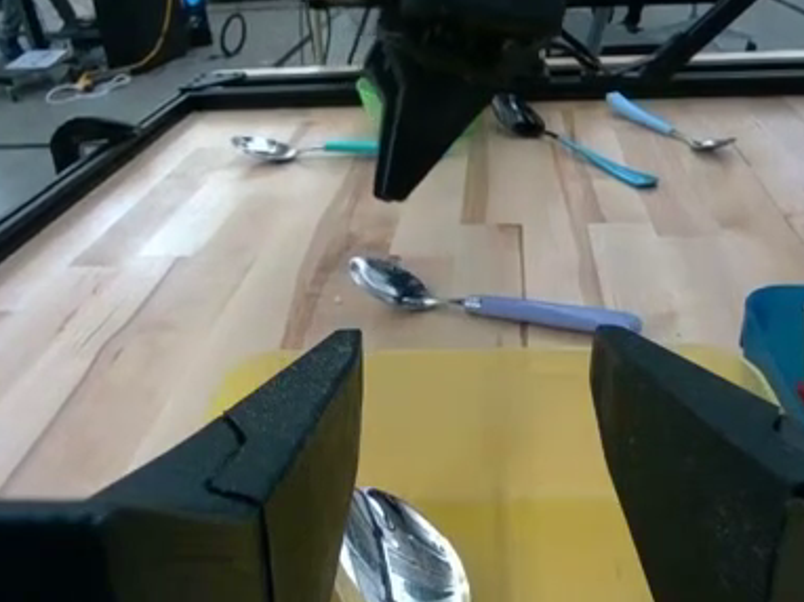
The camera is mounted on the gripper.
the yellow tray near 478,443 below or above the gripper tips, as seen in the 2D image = below
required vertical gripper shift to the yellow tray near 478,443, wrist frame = 12cm down
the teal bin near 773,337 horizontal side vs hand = right
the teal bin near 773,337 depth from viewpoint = 26cm
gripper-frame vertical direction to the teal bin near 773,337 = down
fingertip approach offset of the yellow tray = 14cm
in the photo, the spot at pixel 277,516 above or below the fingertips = below
